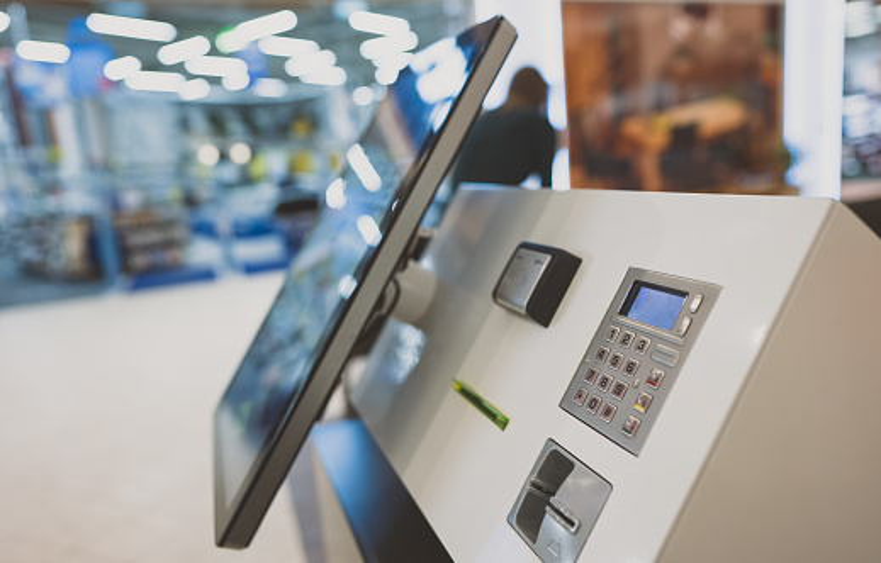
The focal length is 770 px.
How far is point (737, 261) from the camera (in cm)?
60.0
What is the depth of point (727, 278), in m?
0.600
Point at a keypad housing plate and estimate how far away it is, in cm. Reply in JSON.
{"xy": [639, 356], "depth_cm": 62.6}
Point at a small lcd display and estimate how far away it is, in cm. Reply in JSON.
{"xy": [654, 304], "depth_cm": 63.9}
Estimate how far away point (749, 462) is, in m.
0.568
